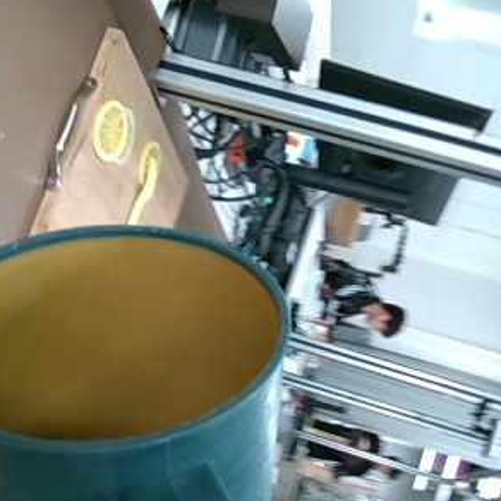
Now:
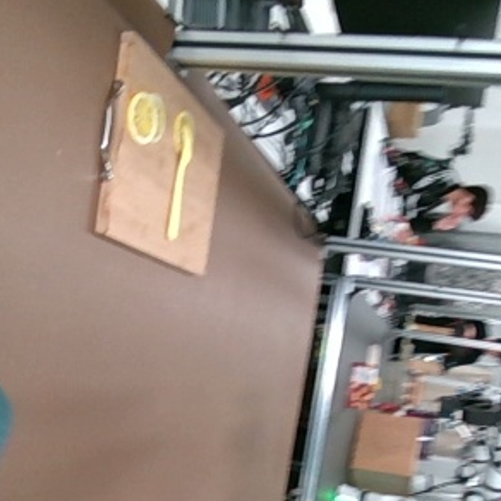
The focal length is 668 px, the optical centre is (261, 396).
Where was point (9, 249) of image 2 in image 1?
out of view
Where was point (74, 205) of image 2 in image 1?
[7, 206]
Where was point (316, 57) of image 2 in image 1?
[319, 114]
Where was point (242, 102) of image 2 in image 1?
[211, 156]
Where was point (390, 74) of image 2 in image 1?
[395, 151]
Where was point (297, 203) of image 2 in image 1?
hidden
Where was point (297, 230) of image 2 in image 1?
hidden
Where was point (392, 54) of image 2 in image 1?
[401, 129]
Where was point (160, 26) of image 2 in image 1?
[150, 39]
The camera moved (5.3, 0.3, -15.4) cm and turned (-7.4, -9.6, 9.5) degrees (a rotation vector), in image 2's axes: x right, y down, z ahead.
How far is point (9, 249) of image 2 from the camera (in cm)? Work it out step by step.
In image 1: out of view, so can't triangulate
Depth ≈ 64.1 cm
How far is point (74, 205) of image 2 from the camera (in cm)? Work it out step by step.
In image 1: (7, 206)
Lens distortion: small
Corrected for the turn = (7, 206) rotated by (7.4, 9.6, -9.5) degrees = (86, 158)
Shift in y = 158 - 205 = -47 px
Pixels from centre = 158 - 396 = -238 px
Depth = (focal length · move down - pixels from centre · move ahead) / shift = (668 · 0.3 - (-238) · (-15.4)) / (-47) = (200.4 - 3665.2) / (-47) = -3464.8 / (-47) = 73.7 cm
